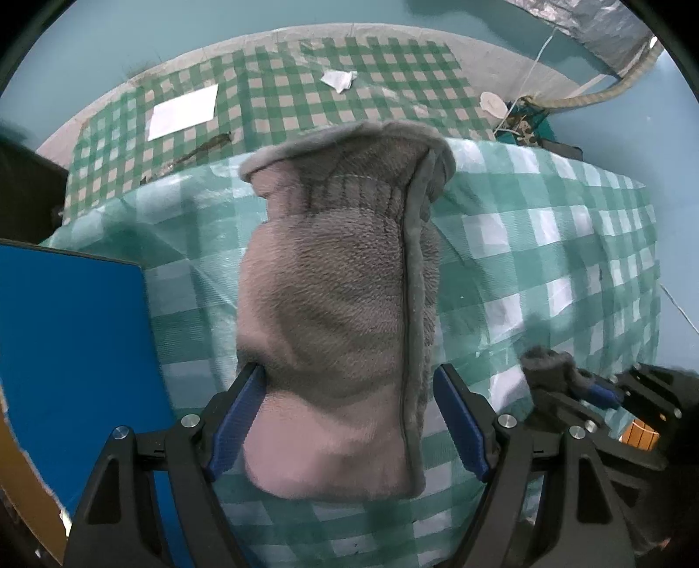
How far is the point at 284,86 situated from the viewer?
456mm

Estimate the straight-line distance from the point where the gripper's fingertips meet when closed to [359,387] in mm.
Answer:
27

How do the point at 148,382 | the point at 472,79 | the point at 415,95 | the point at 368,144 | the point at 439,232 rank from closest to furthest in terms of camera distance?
the point at 368,144 < the point at 148,382 < the point at 439,232 < the point at 415,95 < the point at 472,79

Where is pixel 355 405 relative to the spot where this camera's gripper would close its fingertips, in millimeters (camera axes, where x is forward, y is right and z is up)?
(-23, 3, -13)

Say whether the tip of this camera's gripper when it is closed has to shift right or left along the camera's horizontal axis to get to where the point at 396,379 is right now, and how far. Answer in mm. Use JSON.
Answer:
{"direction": "right", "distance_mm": 22}

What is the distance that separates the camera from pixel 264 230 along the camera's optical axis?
0.090 meters

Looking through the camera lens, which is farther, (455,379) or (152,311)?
(152,311)

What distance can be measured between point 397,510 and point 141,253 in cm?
25.7

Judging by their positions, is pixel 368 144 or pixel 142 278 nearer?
pixel 368 144

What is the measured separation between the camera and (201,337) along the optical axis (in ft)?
0.452

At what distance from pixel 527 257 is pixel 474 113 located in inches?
23.09

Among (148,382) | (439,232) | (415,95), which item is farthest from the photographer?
(415,95)

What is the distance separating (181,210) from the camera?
0.134 meters

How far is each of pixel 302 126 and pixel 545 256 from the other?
0.505 metres

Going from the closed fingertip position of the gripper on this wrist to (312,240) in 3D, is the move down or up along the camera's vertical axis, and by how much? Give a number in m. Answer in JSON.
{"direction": "up", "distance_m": 0.053}

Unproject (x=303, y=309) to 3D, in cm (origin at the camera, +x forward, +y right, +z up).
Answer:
(9.0, -1.5, -0.5)

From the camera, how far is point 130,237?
12.8 cm

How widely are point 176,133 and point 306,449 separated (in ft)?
2.226

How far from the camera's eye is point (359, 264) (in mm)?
90

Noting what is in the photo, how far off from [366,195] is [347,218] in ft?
0.036

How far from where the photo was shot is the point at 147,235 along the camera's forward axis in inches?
5.14

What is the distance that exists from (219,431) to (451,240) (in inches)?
6.14

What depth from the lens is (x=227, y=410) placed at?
7.5 centimetres

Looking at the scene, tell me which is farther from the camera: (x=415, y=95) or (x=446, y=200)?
(x=415, y=95)

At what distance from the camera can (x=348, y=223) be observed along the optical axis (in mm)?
87

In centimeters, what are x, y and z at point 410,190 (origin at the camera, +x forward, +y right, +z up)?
(9.3, 2.3, 3.9)

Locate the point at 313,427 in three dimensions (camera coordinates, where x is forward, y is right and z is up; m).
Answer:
(0.108, -0.015, -0.059)
